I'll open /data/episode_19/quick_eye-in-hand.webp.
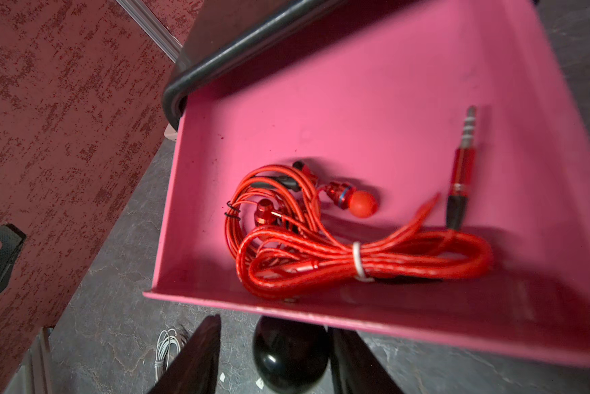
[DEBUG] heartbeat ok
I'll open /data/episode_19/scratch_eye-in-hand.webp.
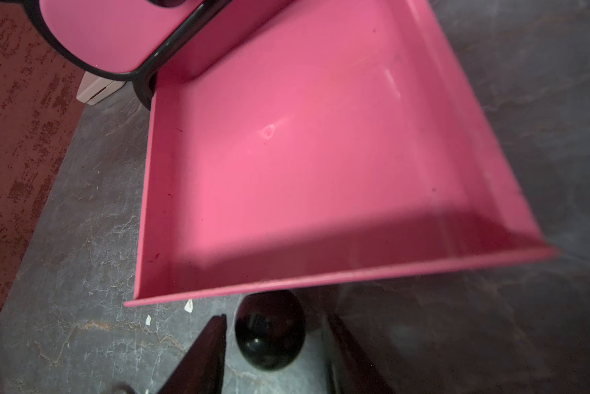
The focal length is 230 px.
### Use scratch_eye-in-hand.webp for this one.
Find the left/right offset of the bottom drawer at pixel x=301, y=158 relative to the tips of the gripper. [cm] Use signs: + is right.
1.7

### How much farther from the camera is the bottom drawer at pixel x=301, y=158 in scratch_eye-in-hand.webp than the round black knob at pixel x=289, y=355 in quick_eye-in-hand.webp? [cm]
4.6

